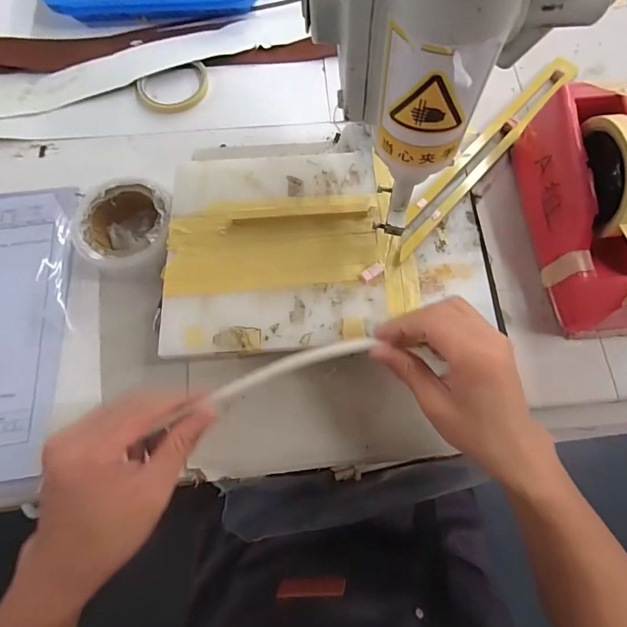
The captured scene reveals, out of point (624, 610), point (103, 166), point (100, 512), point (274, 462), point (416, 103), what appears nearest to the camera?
point (416, 103)

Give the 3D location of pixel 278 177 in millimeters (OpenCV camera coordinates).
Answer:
(-34, -139, 414)

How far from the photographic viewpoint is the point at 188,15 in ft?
1.739

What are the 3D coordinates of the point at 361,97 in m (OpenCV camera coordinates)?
(0.027, -0.121, 0.220)

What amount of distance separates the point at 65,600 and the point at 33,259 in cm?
33.2

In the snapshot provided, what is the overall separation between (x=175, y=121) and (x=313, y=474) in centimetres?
48.4

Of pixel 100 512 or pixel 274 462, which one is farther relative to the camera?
pixel 274 462

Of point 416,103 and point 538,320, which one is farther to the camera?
point 538,320

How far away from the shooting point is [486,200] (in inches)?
15.44

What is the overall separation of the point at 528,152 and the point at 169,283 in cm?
35.6

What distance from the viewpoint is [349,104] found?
8.90 inches

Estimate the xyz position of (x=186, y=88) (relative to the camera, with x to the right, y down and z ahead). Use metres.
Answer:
(-0.160, -0.289, 0.518)

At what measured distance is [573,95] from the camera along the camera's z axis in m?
0.310

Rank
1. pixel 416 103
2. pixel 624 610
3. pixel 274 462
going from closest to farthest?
pixel 416 103 → pixel 624 610 → pixel 274 462

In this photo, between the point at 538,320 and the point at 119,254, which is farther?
the point at 119,254

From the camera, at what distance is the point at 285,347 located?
0.374 meters

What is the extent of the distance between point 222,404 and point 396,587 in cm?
27.6

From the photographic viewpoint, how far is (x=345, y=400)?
1.374 ft

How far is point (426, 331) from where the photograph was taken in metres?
0.287

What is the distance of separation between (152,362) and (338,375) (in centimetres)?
18.5

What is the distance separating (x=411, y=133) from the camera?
0.221 meters

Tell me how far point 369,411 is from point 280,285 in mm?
151

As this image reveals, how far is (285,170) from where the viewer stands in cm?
41.5
